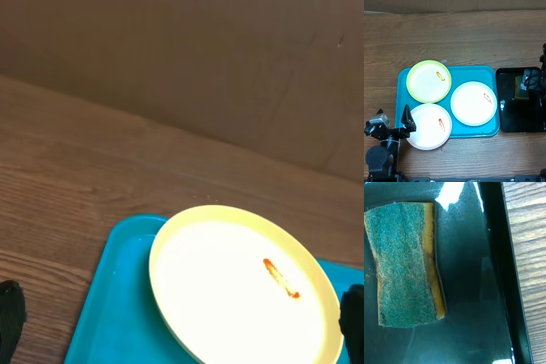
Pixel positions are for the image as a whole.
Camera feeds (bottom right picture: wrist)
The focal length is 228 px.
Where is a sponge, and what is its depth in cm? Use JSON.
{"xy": [406, 266], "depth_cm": 17.2}
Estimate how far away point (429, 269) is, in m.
0.18
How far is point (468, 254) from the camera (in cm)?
19.4
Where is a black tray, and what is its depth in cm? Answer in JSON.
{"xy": [483, 344], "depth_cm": 21.0}
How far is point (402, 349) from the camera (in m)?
0.22
